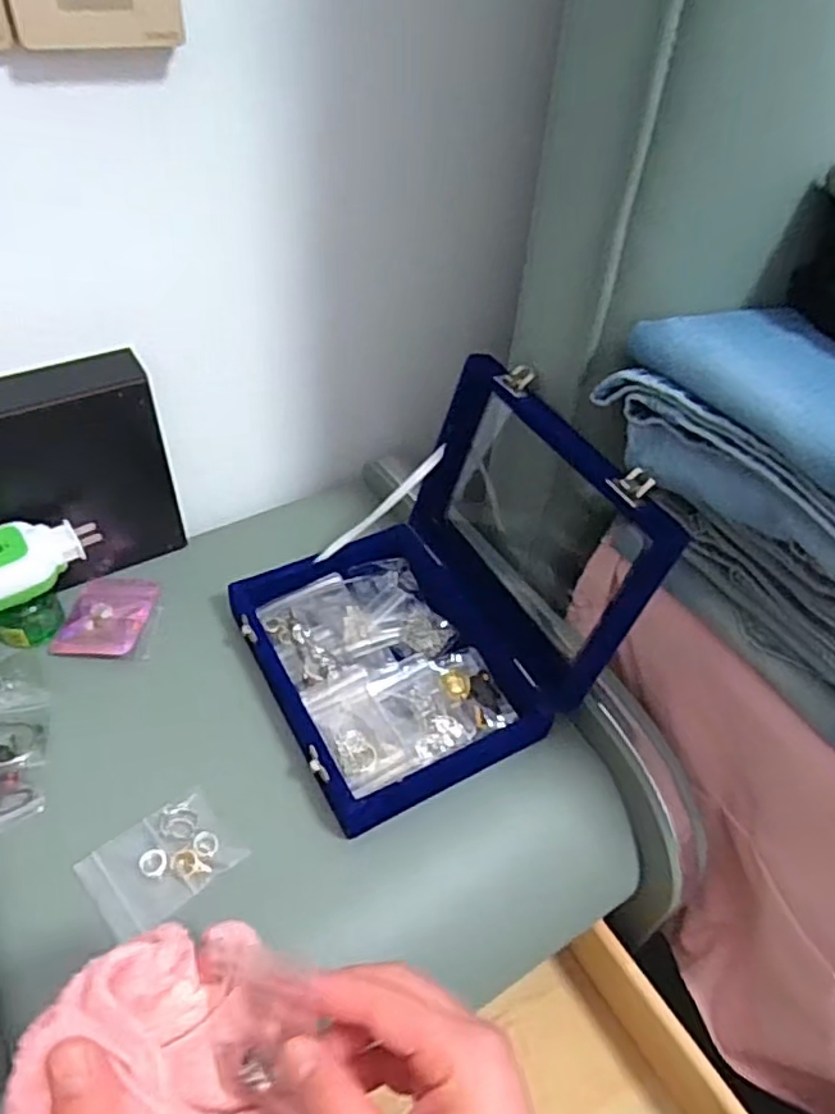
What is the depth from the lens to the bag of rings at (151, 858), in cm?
42.7
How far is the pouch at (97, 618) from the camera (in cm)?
54.4
